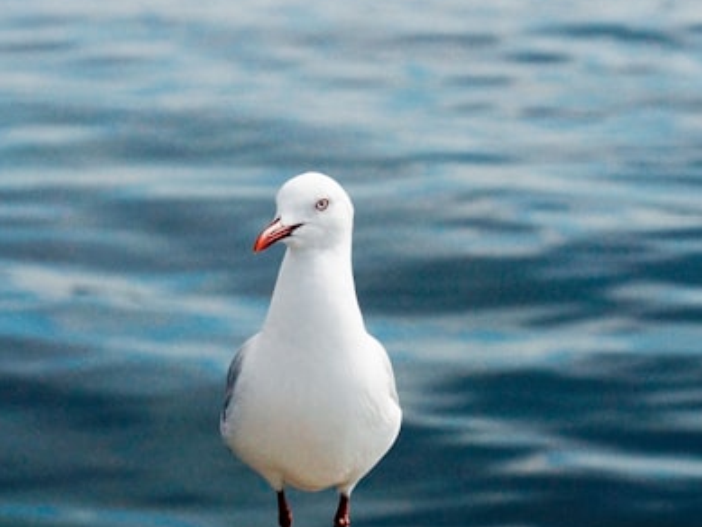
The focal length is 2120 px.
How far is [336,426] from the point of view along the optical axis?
4.89 metres

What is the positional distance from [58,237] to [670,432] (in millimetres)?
3808

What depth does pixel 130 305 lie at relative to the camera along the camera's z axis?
9921mm

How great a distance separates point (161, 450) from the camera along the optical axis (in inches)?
332

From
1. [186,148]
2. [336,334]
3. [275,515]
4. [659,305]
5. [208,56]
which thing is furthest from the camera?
[208,56]

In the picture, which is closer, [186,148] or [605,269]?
[605,269]

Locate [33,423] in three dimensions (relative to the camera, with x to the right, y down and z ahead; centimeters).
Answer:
(-129, 65, 862)

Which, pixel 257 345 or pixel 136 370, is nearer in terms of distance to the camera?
pixel 257 345

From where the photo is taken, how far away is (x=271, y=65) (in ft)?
46.9

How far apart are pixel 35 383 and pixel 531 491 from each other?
2.30 meters

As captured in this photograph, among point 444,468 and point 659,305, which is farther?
point 659,305

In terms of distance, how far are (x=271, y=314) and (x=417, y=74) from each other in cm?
927

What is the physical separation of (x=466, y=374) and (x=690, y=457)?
124cm

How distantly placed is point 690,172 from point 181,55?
4.24 meters

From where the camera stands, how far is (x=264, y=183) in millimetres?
11682

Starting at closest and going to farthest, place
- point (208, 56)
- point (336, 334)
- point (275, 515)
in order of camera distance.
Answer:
point (336, 334) → point (275, 515) → point (208, 56)

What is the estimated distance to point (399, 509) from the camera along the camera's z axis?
25.7ft

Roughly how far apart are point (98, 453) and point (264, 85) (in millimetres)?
5719

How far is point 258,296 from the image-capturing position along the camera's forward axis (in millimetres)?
10019

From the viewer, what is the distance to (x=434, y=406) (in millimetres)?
8708

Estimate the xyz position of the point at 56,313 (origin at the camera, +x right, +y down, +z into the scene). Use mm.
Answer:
(-1369, 231, 9863)

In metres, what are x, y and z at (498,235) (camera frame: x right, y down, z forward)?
(0.75, -0.14, 10.80)

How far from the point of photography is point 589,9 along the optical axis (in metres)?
16.1
